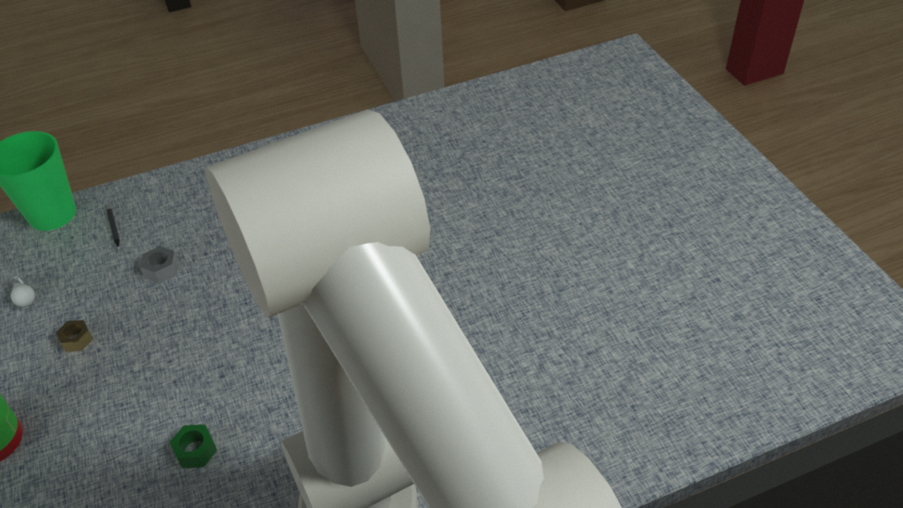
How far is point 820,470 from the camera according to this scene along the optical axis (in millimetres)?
719

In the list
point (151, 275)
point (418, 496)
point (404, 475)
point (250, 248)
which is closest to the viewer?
point (250, 248)

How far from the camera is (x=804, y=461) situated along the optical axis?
0.717 meters

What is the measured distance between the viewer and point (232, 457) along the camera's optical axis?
91.4 cm

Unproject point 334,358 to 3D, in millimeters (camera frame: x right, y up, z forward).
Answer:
(-73, -65, 555)

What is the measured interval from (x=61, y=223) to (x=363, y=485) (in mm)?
636

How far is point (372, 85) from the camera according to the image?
2918 mm

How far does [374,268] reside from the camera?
0.455m

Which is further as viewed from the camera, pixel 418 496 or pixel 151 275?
pixel 151 275

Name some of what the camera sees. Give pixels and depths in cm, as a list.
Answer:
- bulb (21, 292): 105.0 cm
- nut (161, 269): 107.4 cm

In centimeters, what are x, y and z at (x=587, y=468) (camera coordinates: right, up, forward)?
(7.3, -11.5, 47.7)

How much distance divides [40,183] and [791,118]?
7.417 ft

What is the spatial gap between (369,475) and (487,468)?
0.312 metres

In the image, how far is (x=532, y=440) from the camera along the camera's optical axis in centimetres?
91.4

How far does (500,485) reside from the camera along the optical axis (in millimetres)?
458

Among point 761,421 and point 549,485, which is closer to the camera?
point 549,485

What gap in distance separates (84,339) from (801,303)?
82.1 cm

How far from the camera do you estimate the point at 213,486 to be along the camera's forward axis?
2.928 ft
